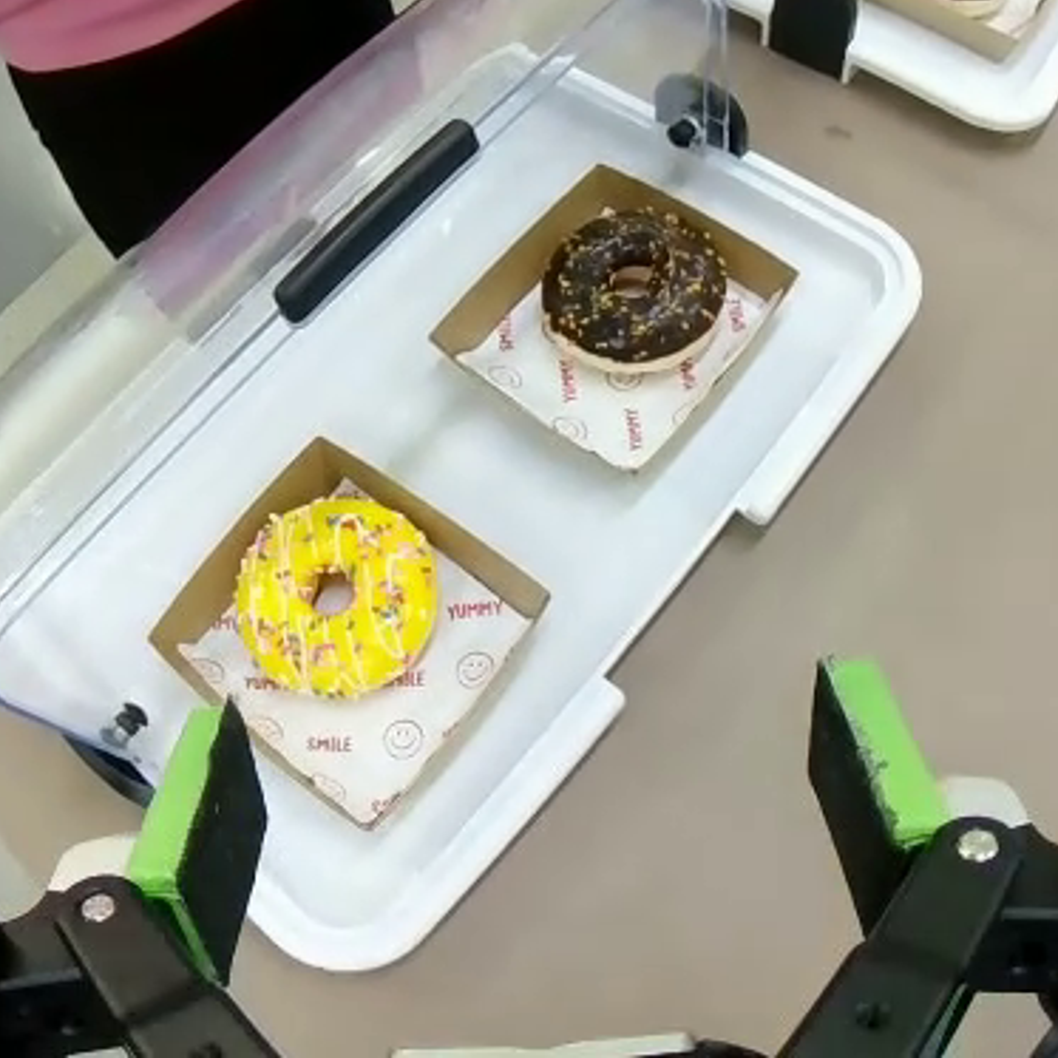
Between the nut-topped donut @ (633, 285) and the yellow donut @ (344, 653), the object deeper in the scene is the nut-topped donut.
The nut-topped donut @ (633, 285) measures 0.092 metres across.
